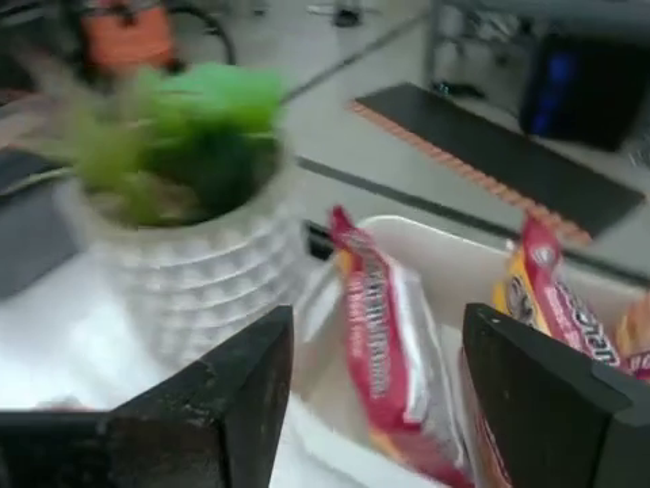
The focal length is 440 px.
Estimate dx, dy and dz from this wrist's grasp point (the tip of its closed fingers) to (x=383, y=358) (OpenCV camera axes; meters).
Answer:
(0.011, 0.028, 0.071)

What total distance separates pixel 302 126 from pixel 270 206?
2.035 meters

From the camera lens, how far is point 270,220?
0.235m

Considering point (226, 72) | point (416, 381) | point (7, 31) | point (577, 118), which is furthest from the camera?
point (7, 31)

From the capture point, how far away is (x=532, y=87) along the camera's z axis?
1.957m

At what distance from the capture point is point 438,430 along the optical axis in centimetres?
17.1

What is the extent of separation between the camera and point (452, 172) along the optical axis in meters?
1.860

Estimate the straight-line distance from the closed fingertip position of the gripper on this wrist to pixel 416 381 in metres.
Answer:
0.072

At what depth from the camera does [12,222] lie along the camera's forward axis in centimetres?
32.7

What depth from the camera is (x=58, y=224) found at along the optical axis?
357 millimetres

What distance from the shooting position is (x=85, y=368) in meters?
0.299

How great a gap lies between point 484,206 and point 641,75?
0.851 meters

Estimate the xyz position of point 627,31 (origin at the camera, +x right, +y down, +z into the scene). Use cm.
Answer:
(117.7, -82.4, 166.4)

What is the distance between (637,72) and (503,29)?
790 mm

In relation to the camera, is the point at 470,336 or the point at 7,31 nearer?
the point at 470,336

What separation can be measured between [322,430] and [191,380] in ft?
0.575

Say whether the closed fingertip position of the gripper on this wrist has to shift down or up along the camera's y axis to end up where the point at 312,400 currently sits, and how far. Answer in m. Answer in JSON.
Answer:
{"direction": "down", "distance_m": 0.077}

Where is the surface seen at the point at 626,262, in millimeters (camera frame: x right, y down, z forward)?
(1023, 62, 1452)

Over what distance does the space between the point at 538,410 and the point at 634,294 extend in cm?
20.1

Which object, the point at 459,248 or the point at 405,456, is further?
the point at 459,248

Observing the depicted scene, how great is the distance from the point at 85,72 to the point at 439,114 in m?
2.056

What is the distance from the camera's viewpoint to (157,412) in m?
0.057

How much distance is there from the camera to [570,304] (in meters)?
0.191

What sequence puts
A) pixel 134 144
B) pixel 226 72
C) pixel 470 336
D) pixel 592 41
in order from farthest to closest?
pixel 592 41 → pixel 226 72 → pixel 134 144 → pixel 470 336

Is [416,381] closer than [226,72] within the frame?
Yes

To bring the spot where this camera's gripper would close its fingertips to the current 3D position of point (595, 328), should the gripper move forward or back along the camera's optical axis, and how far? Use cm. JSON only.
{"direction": "forward", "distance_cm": 7.4}

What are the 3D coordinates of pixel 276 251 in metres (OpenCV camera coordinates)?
(-0.027, 0.004, 0.251)
